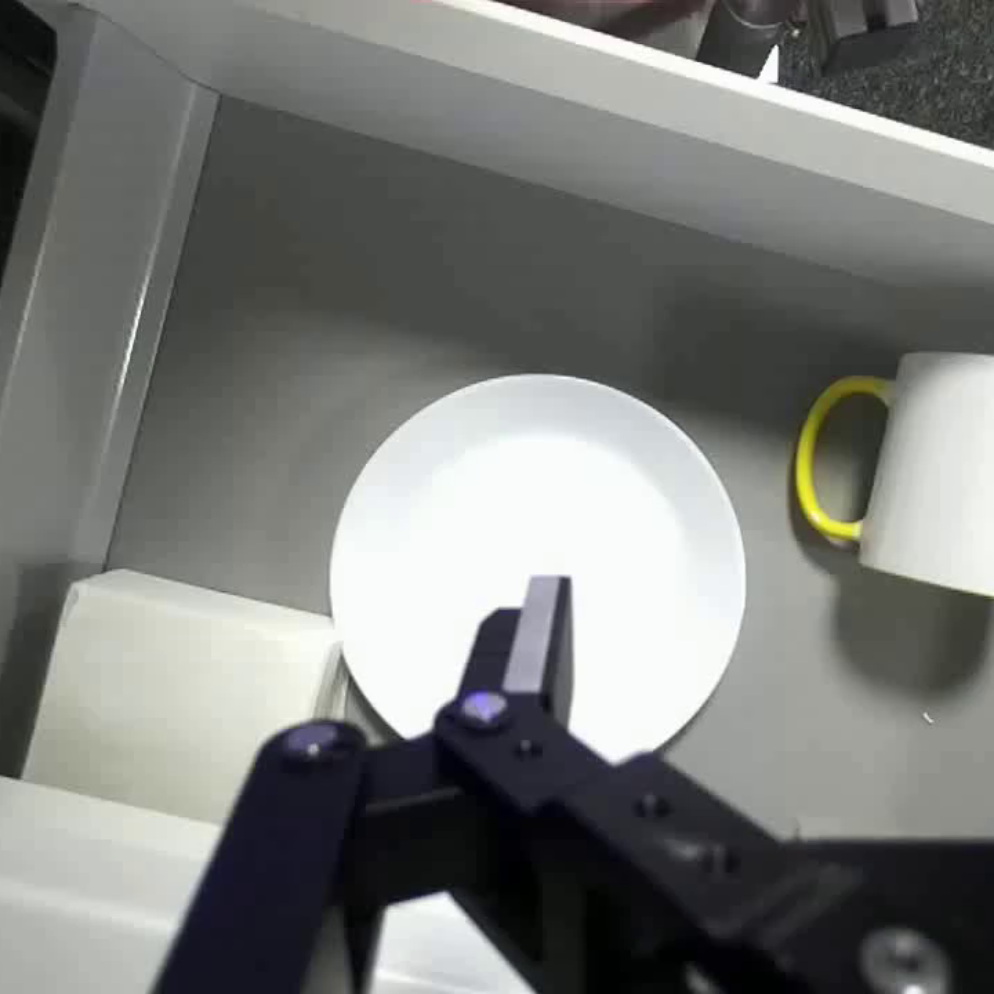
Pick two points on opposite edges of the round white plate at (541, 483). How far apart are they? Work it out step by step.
Actual size ≈ 19.1 cm
Opposite edges: (333, 539), (746, 585)
Size in the image = √((746 − 333)² + (585 − 539)²) = 416 px
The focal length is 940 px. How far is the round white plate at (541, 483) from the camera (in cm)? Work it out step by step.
Distance = focal length × actual size ÷ size in the image = 940 × 19.1 ÷ 416 = 43.2 cm
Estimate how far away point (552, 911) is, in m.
0.097
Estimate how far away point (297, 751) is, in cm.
10.4
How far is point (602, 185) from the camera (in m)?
0.413
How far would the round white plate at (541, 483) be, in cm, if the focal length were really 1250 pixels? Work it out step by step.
Distance = focal length × actual size ÷ size in the image = 1250 × 19.1 ÷ 416 = 57.4 cm
